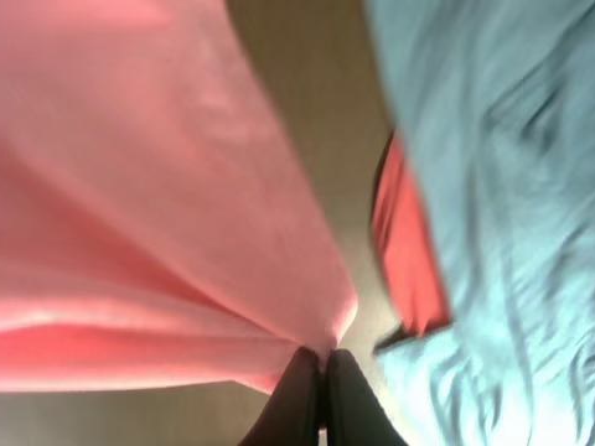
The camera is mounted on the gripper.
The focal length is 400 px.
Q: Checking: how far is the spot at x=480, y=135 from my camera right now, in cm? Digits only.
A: 33.3
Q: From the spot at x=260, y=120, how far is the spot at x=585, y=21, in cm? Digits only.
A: 28.6
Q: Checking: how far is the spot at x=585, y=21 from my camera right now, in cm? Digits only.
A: 32.2
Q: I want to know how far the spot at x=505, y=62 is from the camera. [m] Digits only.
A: 0.326
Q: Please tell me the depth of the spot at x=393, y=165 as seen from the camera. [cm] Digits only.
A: 34.3
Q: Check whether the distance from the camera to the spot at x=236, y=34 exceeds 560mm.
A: No
